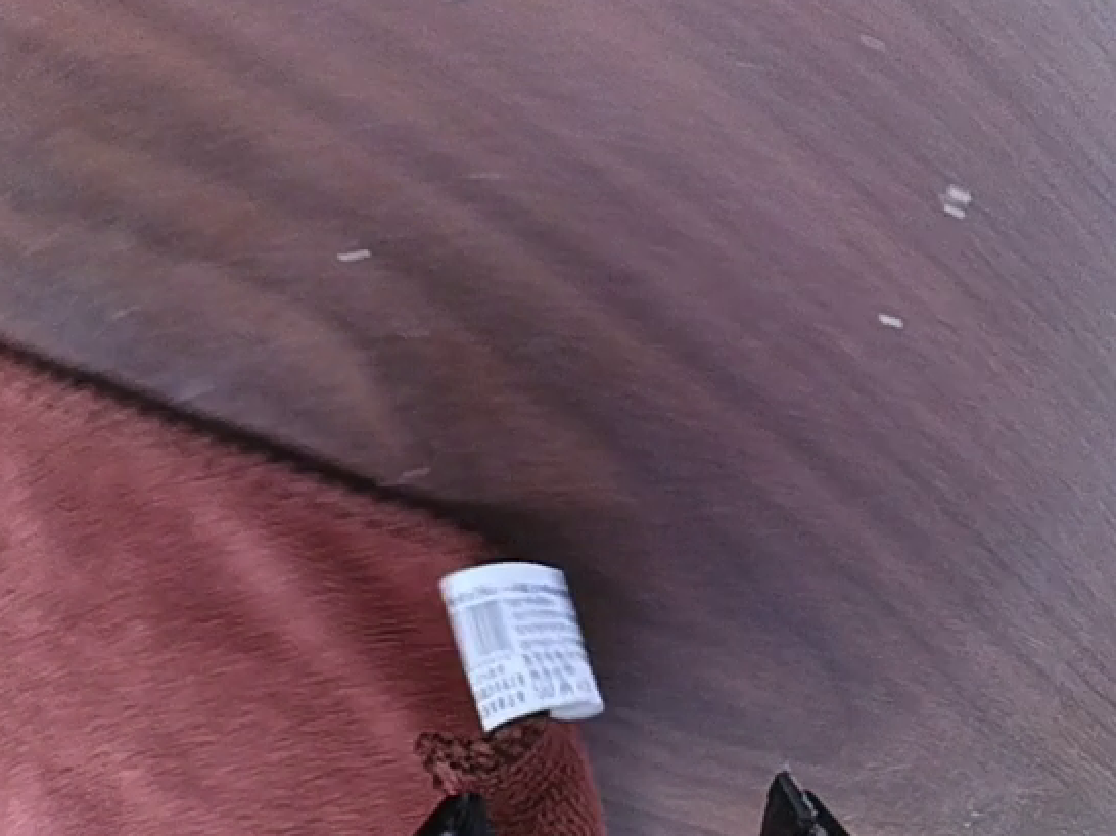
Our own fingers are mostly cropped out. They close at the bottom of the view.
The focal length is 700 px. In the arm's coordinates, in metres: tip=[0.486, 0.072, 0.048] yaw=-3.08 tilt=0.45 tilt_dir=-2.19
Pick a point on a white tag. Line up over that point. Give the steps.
White tag: at (516, 626)
Where the gripper would land: (581, 742)
Error right in the image ≈ -0.012 m
Error up in the image ≈ 0.029 m
Image right, in the arm's axes = (cos(yaw), sin(yaw)) = (cos(-3.08), sin(-3.08)) = (-0.998, -0.062)
Image up, in the arm's axes = (-sin(yaw), cos(yaw)) = (0.062, -0.998)
Move = error right × image right + error up × image up = -0.012 × (-0.998, -0.062) + 0.029 × (0.062, -0.998) = (0.014, -0.028) m
Goal = tip + move = (0.486, 0.072) + (0.014, -0.028) = (0.500, 0.044) m
Distance to move = √(0.014² + (-0.028)²) = 0.031 m
Lined up before moving (within 0.02 m)? 0.031 ≥ 0.02, so no
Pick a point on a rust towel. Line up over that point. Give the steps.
Rust towel: at (215, 708)
Where the gripper would land: (581, 742)
Error right in the image ≈ -0.067 m
Error up in the image ≈ 0.011 m
Image right, in the arm's axes = (cos(yaw), sin(yaw)) = (cos(-3.08), sin(-3.08)) = (-0.998, -0.062)
Image up, in the arm's axes = (-sin(yaw), cos(yaw)) = (0.062, -0.998)
Move = error right × image right + error up × image up = -0.067 × (-0.998, -0.062) + 0.011 × (0.062, -0.998) = (0.068, -0.007) m
Goal = tip + move = (0.486, 0.072) + (0.068, -0.007) = (0.554, 0.065) m
Distance to move = √(0.068² + (-0.007)²) = 0.068 m
Lined up before moving (within 0.02 m)? 0.068 ≥ 0.02, so no
